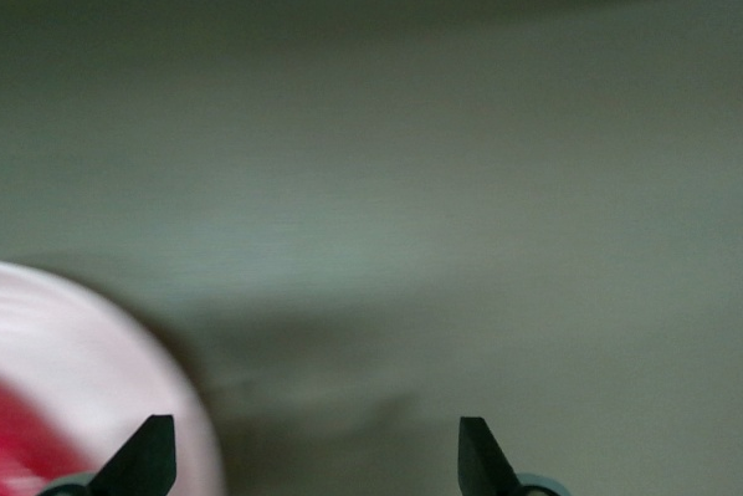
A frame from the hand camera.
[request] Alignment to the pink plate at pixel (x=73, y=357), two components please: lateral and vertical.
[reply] left: 10.2 centimeters and up: 1.4 centimeters
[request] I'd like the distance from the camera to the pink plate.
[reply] 19.4 centimeters
